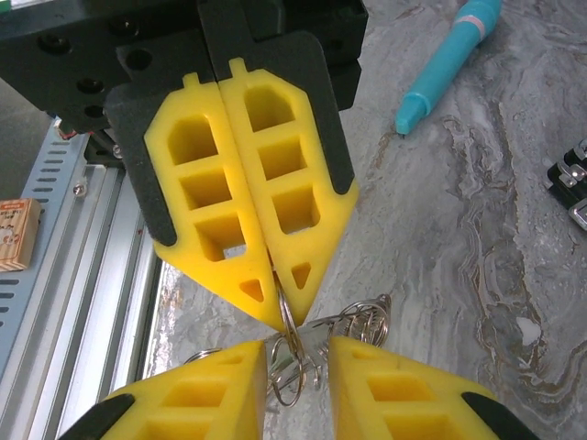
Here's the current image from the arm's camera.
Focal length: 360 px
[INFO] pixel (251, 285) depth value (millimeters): 90
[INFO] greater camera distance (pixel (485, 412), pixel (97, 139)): pixel (97, 139)
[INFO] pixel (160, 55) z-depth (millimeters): 88
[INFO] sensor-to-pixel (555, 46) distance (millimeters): 444
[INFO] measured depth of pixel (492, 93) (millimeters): 402
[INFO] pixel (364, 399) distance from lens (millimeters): 62
